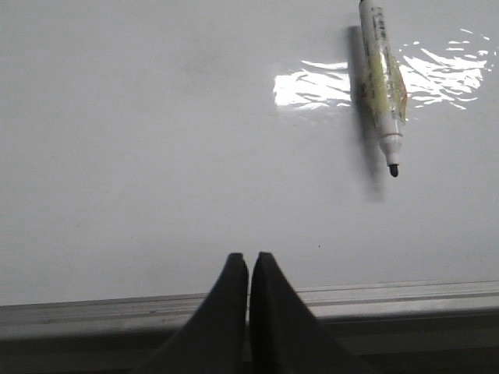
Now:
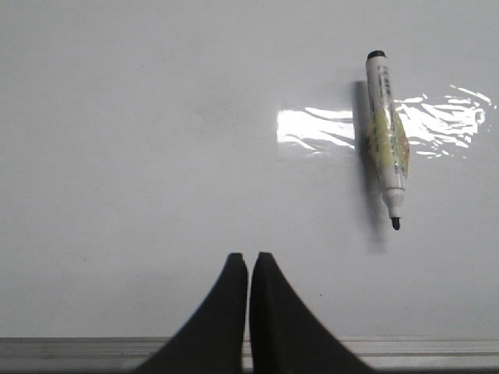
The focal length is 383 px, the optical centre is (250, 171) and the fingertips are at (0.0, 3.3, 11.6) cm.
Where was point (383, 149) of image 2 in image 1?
[379, 94]
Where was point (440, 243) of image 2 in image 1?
[440, 188]
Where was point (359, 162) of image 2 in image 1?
[355, 111]
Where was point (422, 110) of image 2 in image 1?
[422, 54]
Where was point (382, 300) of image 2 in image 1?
[382, 247]
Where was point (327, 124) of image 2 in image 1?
[321, 74]
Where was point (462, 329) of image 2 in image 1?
[463, 272]
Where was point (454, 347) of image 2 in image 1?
[456, 290]
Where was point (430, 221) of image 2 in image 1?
[430, 167]
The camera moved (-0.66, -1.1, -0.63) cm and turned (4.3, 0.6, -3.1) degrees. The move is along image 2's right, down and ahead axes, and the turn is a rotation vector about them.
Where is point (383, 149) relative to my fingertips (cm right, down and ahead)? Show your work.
Match in image 1: (379, 94)
Lens distortion: small
With the camera's turn undone = (379, 94) rotated by (-4.3, -0.6, 3.1) degrees = (376, 131)
Parallax in y = 131 - 149 = -18 px
Pixels from centre = 131 - 171 = -40 px
Depth = (focal length × move down - pixels from centre × move ahead) / parallax = (383 × (-1.1) - (-40) × (-0.63)) / (-18) = (-421.3 - 25.2) / (-18) = -446.5 / (-18) = 24.8 cm
Right of the camera = (x - centre x) × depth / focal length = (383 - 250) × 24.8 / 383 = 8.6 cm
Down from the camera = (y - centre y) × depth / focal length = (149 - 171) × 24.8 / 383 = -1.4 cm
Offset = (right, down, depth) - fingertips = (8.6, -1.4, 24.8) - (0.0, 3.3, 11.6) = (8.6, -4.7, 13.2) cm
Would the fingertips close on that exact spot? no
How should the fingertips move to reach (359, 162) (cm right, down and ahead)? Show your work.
Match in image 1: (355, 111)
Lens distortion: small
With the camera's turn undone = (355, 111) rotated by (-4.3, -0.6, 3.1) degrees = (352, 146)
Parallax in y = 146 - 162 = -16 px
Pixels from centre = 146 - 171 = -25 px
Depth = (focal length × move down - pixels from centre × move ahead) / parallax = (383 × (-1.1) - (-25) × (-0.63)) / (-16) = (-421.3 - 15.75) / (-16) = -437.05 / (-16) = 27.3 cm
Right of the camera = (x - centre x) × depth / focal length = (359 - 250) × 27.3 / 383 = 7.8 cm
Down from the camera = (y - centre y) × depth / focal length = (162 - 171) × 27.3 / 383 = -0.6 cm
Offset = (right, down, depth) - fingertips = (7.8, -0.6, 27.3) - (0.0, 3.3, 11.6) = (7.8, -3.9, 15.7) cm
Would the fingertips close on that exact spot? no
